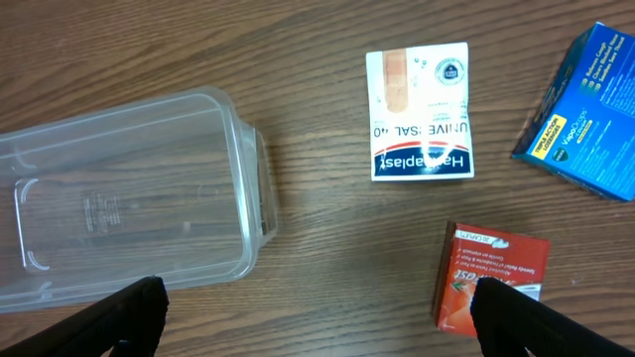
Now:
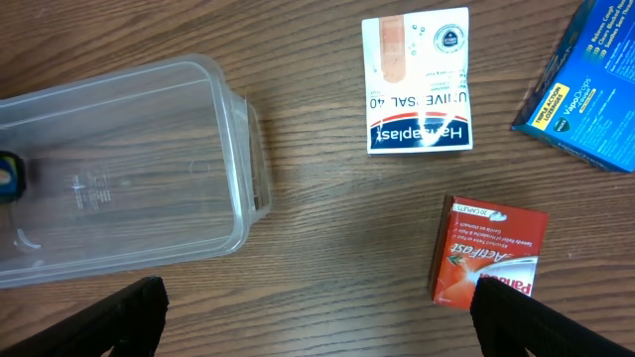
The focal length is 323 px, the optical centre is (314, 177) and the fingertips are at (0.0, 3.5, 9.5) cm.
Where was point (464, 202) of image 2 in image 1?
[467, 229]
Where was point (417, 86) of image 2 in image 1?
[420, 116]
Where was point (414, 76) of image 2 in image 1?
[416, 107]
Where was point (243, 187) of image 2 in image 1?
[251, 211]
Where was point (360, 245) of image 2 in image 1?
[364, 269]
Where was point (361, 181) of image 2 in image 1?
[365, 207]
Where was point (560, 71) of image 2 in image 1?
[557, 103]
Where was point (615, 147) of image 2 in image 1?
[613, 176]
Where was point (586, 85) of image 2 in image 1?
[583, 117]
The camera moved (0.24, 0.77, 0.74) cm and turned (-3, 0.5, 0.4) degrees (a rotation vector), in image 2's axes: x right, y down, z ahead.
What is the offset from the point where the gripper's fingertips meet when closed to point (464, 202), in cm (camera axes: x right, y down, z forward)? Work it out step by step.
Same point in image 1: (467, 229)
Lens distortion: small
Corrected for the turn = (467, 229) rotated by (3, -0.5, -0.4) degrees = (463, 211)
Shift in y = 211 − 202 = 9 px, too small to triangulate
Depth by eye ≈ 24.9 cm
Right of the camera ≈ 11.7 cm
Down from the camera ≈ 2.0 cm
Offset = (right, down, depth) − fingertips = (11.7, 2.0, 24.9) − (0.0, 3.5, 9.5) = (11.7, -1.5, 15.4) cm
If I closed now, would that point be between the fingertips? no
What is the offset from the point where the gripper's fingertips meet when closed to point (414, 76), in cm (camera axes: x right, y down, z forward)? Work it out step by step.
Same point in image 1: (416, 107)
Lens distortion: small
Corrected for the turn = (416, 107) rotated by (3, -0.5, -0.4) degrees = (414, 89)
Shift in y = 89 − 76 = 13 px
Pixels from centre = 89 − 177 = -88 px
Depth = (focal length × move down − pixels from centre × move ahead) / shift = (323 × 0.77 − (-88) × 0.74) / 13 = (248.71 − (-65.12)) / 13 = 313.83 / 13 = 24.1 cm
Right of the camera = (x − centre x) × depth / focal length = (414 − 314) × 24.1 / 323 = 7.5 cm
Down from the camera = (y − centre y) × depth / focal length = (76 − 177) × 24.1 / 323 = -7.5 cm
Offset = (right, down, depth) − fingertips = (7.5, -7.5, 24.1) − (0.0, 3.5, 9.5) = (7.5, -11.0, 14.6) cm
If I closed now, would that point be between the fingertips? no
